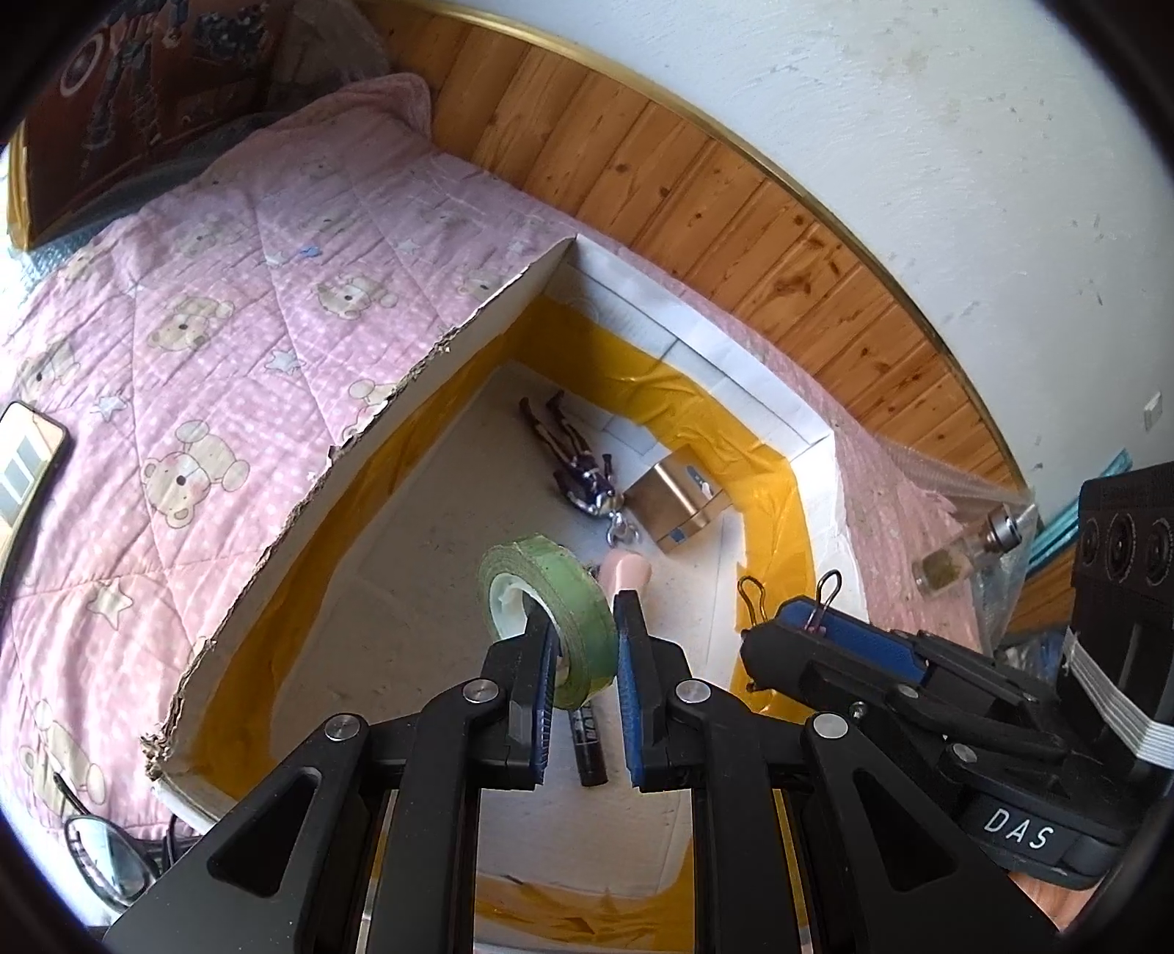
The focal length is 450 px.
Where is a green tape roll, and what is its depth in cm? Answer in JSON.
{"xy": [540, 568], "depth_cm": 10.6}
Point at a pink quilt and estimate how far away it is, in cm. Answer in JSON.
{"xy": [238, 326], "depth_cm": 22.9}
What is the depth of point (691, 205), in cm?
52.3
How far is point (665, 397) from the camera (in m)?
0.308
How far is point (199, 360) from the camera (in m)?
0.204
